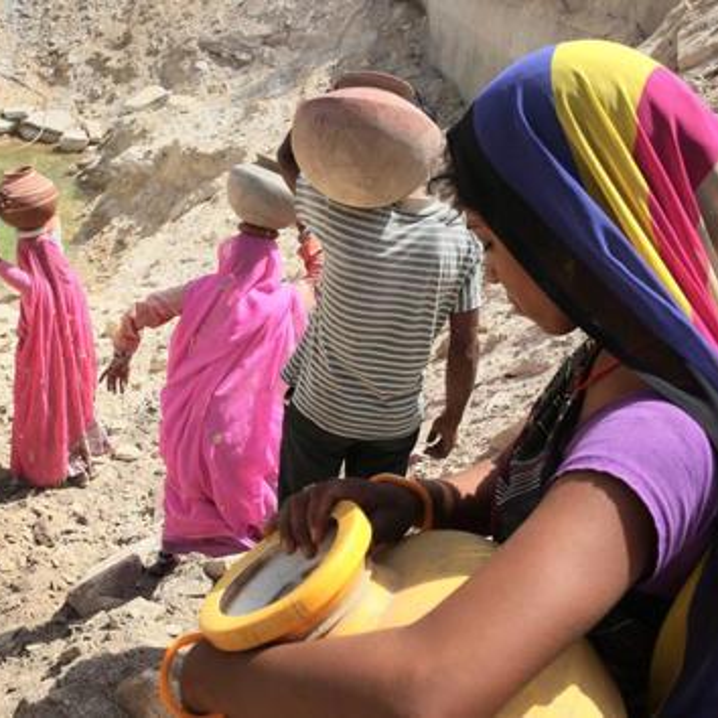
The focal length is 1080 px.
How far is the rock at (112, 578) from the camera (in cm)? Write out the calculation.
Endpoints: (65, 607), (159, 544)
Actual span ≈ 40.6 cm
Span in pixels = √((159 − 65)² + (607 − 544)²) = 113 px
Depth = focal length × actual span ÷ span in pixels = 1080 × 40.6 ÷ 113 = 388.0 cm
